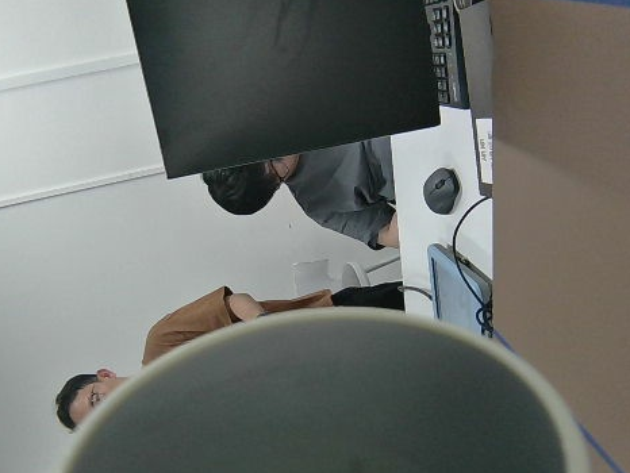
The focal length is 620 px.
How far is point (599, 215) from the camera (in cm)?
51.2
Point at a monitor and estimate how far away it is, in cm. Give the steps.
Position in the image: (277, 58)
Edge pixels: (144, 75), (426, 22)
Apparent span = √((426 - 144)² + (75 - 22)²) = 287 px
Actual span ≈ 31.2 cm
Depth = focal length · actual span / apparent span = 620 · 31.2 / 287 = 67.4 cm
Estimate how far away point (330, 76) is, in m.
0.68
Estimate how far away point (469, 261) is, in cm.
108.1
